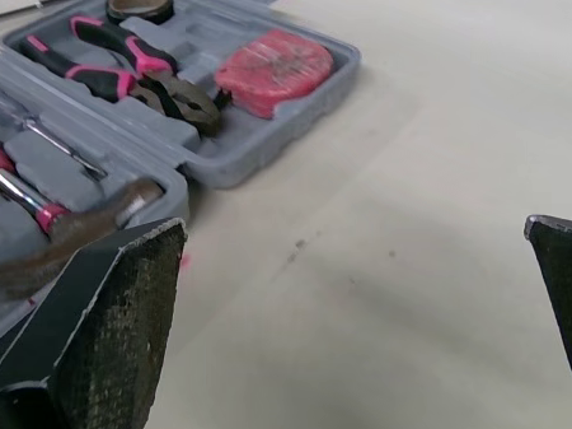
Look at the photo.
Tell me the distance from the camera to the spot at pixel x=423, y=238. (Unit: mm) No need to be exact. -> 207
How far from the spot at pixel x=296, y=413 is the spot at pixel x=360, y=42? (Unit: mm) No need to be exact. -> 232
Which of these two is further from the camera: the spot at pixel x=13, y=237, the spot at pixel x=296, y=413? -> spot at pixel x=13, y=237
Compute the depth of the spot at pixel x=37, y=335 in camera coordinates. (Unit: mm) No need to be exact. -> 61
